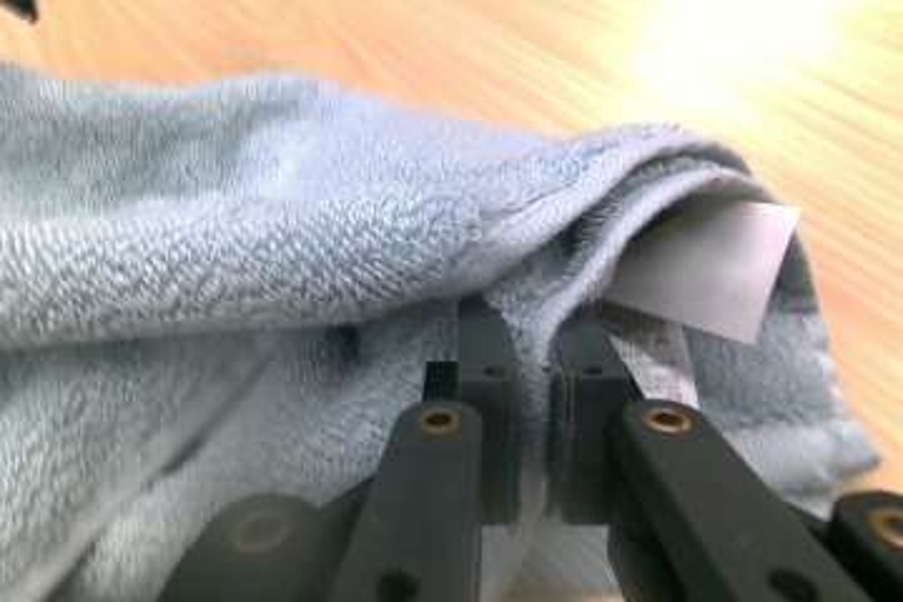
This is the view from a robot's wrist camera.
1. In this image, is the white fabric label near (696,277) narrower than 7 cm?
yes
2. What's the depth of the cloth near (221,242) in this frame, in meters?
Roughly 0.091 m.
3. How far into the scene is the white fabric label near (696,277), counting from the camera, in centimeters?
The white fabric label near (696,277) sits about 12.1 cm away.
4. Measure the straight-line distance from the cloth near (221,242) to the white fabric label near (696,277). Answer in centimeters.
roughly 9.6 cm
